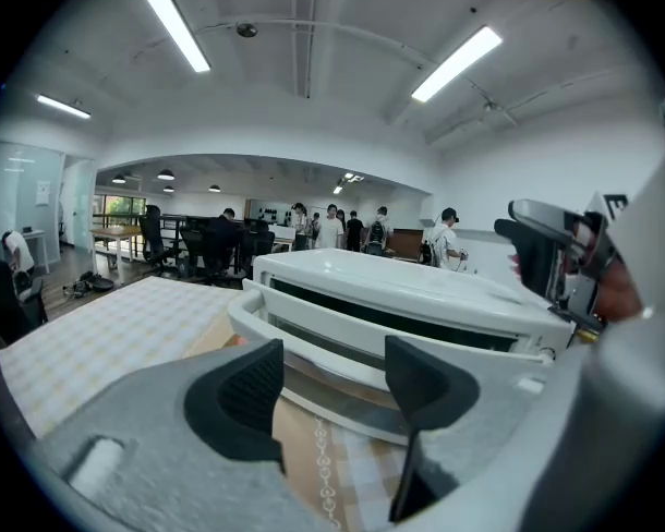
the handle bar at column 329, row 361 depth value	0.105 meters
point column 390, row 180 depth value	2.631 meters
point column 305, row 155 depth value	2.322 meters
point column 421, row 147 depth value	2.522 meters
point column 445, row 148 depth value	2.447 meters
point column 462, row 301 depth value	0.137 meters
